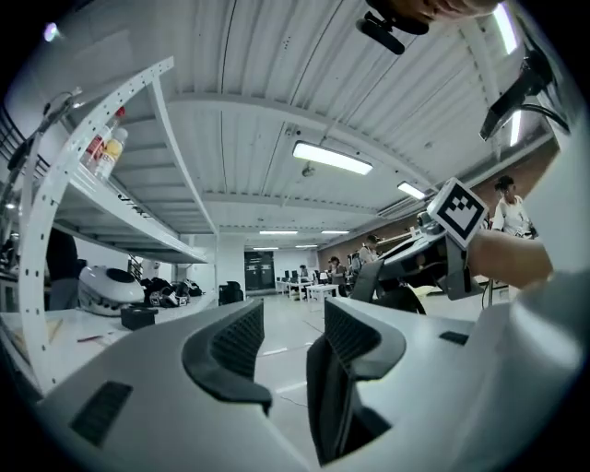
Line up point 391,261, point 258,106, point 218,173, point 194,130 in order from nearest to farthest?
1. point 391,261
2. point 258,106
3. point 194,130
4. point 218,173

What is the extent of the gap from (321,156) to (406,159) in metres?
1.890

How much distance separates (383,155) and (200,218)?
2.689 metres

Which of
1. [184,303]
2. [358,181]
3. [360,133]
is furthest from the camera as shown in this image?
[358,181]

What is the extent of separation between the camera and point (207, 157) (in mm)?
1756

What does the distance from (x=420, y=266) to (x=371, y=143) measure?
2.184m

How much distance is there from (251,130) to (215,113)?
0.481 meters

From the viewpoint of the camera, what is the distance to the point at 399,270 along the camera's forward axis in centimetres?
18.3

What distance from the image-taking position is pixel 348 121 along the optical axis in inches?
56.09

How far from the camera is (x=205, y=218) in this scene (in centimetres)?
129.4

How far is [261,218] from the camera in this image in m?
4.303

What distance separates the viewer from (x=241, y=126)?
1402 mm

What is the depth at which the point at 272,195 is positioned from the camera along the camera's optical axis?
10.299 feet

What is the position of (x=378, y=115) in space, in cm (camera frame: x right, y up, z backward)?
(108.7, 152.2, -129.2)

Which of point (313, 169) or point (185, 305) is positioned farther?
point (313, 169)

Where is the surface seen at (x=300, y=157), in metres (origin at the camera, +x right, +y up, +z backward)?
(0.081, 0.948, -1.580)

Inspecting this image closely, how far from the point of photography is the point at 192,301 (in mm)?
1011

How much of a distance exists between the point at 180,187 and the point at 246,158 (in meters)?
1.412

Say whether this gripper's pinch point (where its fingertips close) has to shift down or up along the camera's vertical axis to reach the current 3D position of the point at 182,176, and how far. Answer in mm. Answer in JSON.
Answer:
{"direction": "up", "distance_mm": 406}

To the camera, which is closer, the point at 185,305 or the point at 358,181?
the point at 185,305

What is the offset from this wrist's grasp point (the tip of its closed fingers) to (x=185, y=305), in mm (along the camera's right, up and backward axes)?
(-841, -500, -740)

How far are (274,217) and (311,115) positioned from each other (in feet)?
10.464

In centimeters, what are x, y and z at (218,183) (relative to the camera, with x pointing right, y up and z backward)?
(-144.6, 98.1, -243.3)

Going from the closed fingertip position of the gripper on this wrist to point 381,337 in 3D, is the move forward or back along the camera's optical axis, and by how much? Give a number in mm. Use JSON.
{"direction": "back", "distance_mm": 56}

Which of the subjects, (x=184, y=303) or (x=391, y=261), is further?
(x=184, y=303)

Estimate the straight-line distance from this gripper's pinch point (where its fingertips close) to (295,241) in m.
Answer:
5.236

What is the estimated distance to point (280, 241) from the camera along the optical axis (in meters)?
5.213
